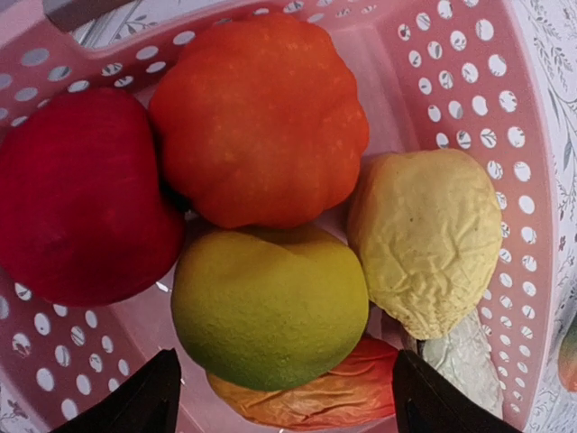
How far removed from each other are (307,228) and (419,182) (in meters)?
0.04

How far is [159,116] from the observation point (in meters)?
0.09

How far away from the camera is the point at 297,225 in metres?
0.11

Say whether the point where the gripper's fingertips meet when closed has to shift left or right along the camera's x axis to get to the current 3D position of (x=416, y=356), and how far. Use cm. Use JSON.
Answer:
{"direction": "right", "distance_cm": 4.1}

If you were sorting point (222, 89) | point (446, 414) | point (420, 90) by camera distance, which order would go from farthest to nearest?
point (420, 90), point (222, 89), point (446, 414)

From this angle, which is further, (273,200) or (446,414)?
(273,200)

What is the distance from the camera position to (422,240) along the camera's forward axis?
0.10 m

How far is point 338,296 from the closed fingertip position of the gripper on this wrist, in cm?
3.0

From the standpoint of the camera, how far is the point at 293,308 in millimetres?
88

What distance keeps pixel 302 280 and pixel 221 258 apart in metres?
0.03

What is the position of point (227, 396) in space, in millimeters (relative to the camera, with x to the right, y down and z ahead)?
(-27, 85, 123)

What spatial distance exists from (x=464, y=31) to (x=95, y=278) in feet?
0.53

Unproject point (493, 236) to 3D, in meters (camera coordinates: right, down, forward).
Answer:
(0.077, 0.009, 0.096)

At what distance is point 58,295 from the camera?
0.247 feet

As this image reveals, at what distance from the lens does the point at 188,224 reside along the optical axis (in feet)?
0.39

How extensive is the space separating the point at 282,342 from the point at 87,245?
62 millimetres

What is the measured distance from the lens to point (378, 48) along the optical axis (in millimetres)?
148

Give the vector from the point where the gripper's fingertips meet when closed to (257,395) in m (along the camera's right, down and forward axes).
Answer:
(-0.013, 0.030, 0.027)

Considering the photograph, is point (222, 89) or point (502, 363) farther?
point (502, 363)

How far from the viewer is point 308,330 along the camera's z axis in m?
0.09

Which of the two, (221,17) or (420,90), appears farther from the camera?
(420,90)

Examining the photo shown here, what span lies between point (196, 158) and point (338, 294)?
0.06 meters

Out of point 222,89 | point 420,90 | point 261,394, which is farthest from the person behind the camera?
point 420,90

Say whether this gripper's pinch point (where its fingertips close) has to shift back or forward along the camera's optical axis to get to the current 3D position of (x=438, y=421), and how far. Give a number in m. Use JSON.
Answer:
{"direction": "back", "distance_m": 0.035}

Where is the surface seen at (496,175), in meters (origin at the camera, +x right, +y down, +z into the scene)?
(0.096, -0.017, 0.117)

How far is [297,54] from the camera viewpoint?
8.7cm

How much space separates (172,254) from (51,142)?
54 mm
